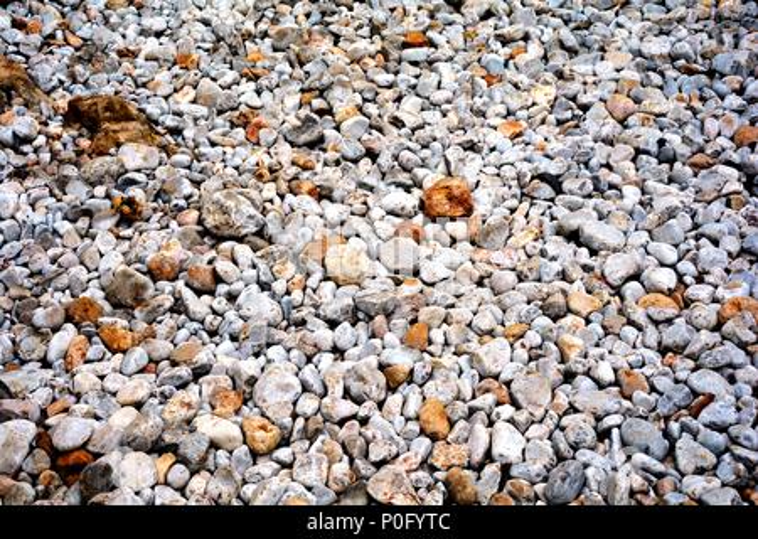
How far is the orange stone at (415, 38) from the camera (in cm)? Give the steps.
Opposite edges: (403, 39), (428, 38)
True size ≈ 12.0 cm
Apparent size = sqrt((428 - 403)^2 + (39 - 38)^2) = 25 px
Focal length ≈ 720 px
Distance = focal length * true size / apparent size = 720 * 12.0 / 25 = 345.6 cm
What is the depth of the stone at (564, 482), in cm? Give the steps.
Opposite edges: (565, 460), (565, 504)
True size ≈ 11.8 cm
Apparent size = 504 - 460 = 44 px
Distance = focal length * true size / apparent size = 720 * 11.8 / 44 = 193.1 cm
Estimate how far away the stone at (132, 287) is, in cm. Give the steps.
Opposite edges: (110, 274), (150, 297)
True size ≈ 15.8 cm
Apparent size = sqrt((150 - 110)^2 + (297 - 274)^2) = 46 px
Distance = focal length * true size / apparent size = 720 * 15.8 / 46 = 247.3 cm
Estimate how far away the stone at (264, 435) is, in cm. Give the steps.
Opposite edges: (243, 434), (281, 434)
True size ≈ 11.2 cm
Apparent size = 281 - 243 = 38 px
Distance = focal length * true size / apparent size = 720 * 11.2 / 38 = 212.2 cm
